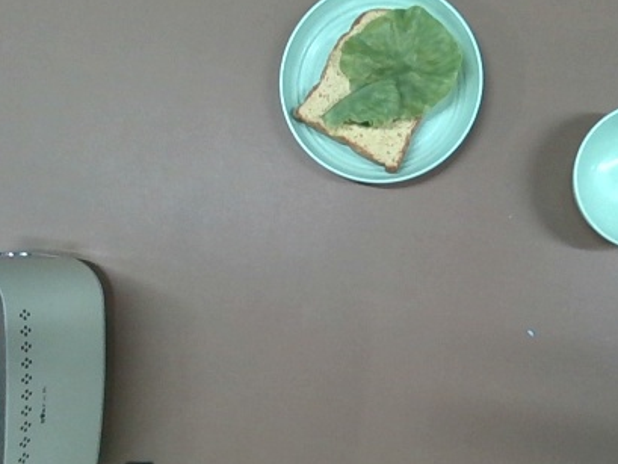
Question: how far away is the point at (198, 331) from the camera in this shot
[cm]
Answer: About 62.2 cm from the camera.

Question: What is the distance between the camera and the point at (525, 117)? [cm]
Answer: Maybe 57.7 cm.

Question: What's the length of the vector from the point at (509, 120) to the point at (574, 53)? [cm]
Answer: Approximately 9.1 cm.

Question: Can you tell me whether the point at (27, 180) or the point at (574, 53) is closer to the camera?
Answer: The point at (574, 53) sits closer.

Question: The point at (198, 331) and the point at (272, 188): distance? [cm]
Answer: Somewhere around 16.9 cm.

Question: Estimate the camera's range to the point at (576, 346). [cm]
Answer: It's 55.6 cm away.

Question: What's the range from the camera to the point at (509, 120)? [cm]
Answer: That's 57.9 cm.

